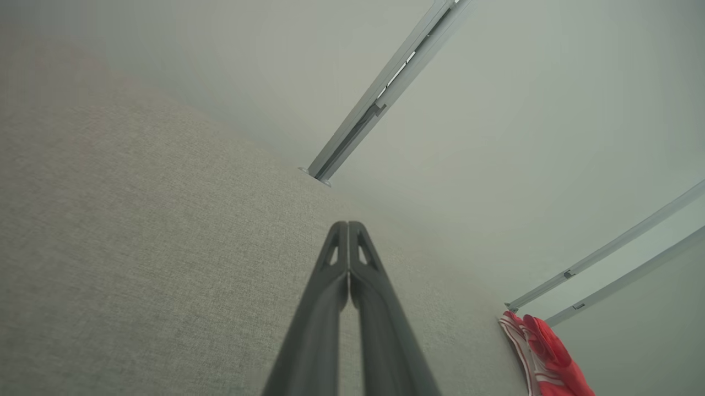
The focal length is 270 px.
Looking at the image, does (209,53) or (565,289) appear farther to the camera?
(565,289)

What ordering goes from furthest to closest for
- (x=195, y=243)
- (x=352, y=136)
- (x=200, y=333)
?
(x=352, y=136) → (x=195, y=243) → (x=200, y=333)

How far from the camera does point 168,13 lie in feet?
1.764

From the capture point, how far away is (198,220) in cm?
23.6

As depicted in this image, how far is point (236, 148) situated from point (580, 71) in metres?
0.854

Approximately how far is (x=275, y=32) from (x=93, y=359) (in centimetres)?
64.5

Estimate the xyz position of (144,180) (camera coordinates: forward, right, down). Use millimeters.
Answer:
(229, -183, -25)

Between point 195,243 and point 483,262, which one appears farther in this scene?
point 483,262

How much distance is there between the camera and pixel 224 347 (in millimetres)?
180

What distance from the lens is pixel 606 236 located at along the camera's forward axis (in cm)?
99.2

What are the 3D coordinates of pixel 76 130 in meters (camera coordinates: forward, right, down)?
(0.219, -0.239, -0.068)

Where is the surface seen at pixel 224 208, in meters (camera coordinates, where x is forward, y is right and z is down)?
(0.269, -0.129, 0.000)

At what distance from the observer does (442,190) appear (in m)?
0.847

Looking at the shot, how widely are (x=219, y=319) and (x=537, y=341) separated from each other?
512mm

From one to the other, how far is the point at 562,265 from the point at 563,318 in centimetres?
20.7

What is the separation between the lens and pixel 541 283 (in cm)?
112.1

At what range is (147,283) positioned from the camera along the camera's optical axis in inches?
6.90

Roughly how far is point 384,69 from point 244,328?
0.634 metres

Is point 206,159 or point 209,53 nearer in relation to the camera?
point 206,159

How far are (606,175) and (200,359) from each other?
116.1cm

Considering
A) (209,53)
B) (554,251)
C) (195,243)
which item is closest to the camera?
(195,243)

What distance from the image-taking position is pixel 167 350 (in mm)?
158

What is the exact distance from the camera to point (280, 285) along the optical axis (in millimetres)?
245
